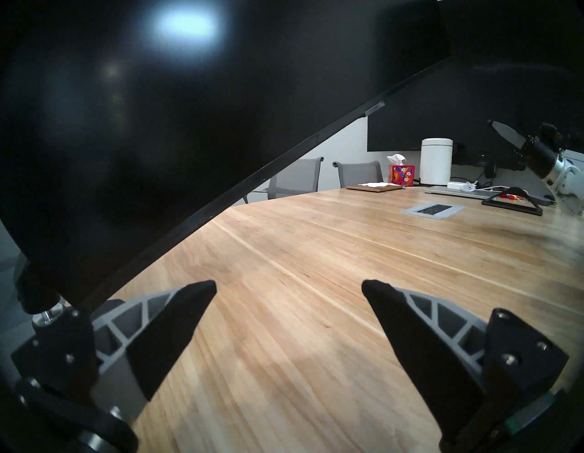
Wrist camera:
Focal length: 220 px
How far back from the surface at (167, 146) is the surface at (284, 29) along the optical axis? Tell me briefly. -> Roughly 3.4 centimeters.
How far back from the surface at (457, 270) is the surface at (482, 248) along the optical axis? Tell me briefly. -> Roughly 6.7 centimeters.
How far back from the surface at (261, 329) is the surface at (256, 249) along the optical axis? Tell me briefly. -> Roughly 20.2 centimeters.
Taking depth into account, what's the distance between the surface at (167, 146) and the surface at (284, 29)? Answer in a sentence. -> It comes to 17.1 centimeters.
